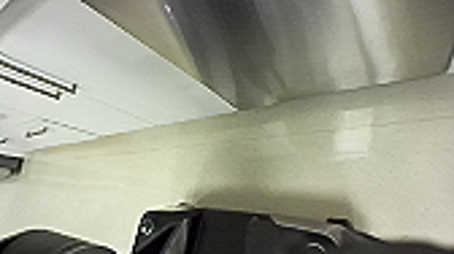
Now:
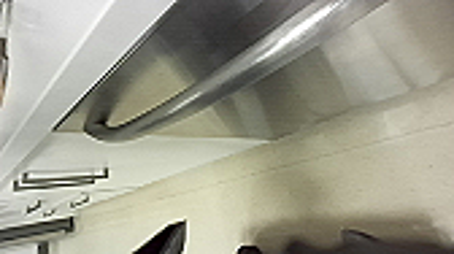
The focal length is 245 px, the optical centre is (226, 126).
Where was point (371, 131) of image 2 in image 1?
[323, 120]
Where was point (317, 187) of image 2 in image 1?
[265, 162]
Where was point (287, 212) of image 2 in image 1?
[233, 181]
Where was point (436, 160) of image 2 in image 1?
[368, 154]
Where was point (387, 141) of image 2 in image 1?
[334, 132]
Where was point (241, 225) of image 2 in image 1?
[188, 190]
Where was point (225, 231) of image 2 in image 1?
[171, 191]
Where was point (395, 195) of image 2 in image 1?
[328, 179]
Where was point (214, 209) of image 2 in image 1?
[167, 170]
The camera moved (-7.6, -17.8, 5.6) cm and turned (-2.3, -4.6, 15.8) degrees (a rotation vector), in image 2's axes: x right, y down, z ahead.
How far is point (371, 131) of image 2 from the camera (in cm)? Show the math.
Same point in image 1: (323, 120)
Lens distortion: small
Without the rotation = (323, 120) rotated by (2.3, 4.6, -15.8) degrees = (340, 80)
Parallax in y = 80 - 131 = -51 px
Pixels from centre = 80 - 126 = -46 px
Depth = (focal length × move down - pixels from centre × move ahead) / parallax = (245 × (-17.8) - (-46) × 5.6) / (-51) = (-4361 - (-257.6)) / (-51) = -4103.4 / (-51) = 80.5 cm
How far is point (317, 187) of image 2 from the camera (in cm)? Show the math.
Same point in image 1: (265, 162)
Lens distortion: small
Without the rotation = (265, 162) rotated by (2.3, 4.6, -15.8) degrees = (292, 138)
Parallax in y = 138 - 187 = -49 px
Pixels from centre = 138 - 126 = 12 px
Depth = (focal length × move down - pixels from centre × move ahead) / parallax = (245 × (-17.8) - 12 × 5.6) / (-49) = (-4361 - 67.2) / (-49) = -4428.2 / (-49) = 90.4 cm
